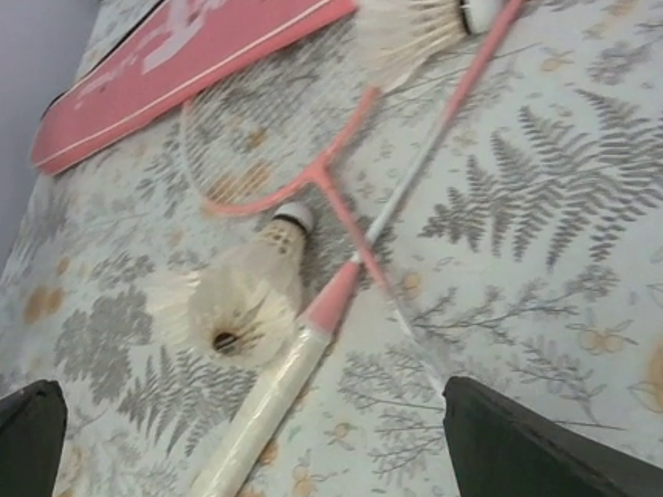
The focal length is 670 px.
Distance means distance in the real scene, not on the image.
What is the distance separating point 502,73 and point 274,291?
0.182 m

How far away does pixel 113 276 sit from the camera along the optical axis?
597 millimetres

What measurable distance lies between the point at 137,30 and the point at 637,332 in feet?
2.017

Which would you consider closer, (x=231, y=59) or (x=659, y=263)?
(x=659, y=263)

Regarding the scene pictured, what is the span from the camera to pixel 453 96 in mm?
414

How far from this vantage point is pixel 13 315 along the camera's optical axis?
70.8cm

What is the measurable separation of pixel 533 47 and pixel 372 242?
0.463 ft

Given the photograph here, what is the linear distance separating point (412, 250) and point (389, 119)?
0.101m

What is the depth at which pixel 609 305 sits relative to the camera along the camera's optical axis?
31.6 cm

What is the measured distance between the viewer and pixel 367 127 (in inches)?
18.19

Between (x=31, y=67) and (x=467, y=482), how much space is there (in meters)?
0.932

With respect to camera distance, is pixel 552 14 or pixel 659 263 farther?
pixel 552 14

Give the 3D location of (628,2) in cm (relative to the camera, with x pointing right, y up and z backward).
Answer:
(15.2, 12.7, -37.6)

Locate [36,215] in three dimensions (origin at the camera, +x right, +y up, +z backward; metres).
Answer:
(-0.350, 0.039, -0.765)

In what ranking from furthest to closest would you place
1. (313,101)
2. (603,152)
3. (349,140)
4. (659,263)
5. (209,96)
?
(209,96)
(313,101)
(349,140)
(603,152)
(659,263)

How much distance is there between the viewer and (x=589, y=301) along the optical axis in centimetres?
32.3

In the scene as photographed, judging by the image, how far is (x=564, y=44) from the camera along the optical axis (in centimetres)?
39.0

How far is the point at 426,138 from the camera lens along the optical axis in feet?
1.359

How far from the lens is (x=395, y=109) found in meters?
0.454

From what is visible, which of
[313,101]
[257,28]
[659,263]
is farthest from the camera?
[257,28]

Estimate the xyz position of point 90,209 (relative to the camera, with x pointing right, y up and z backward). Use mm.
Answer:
(-251, 40, -677)

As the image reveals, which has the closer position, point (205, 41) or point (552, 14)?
point (552, 14)
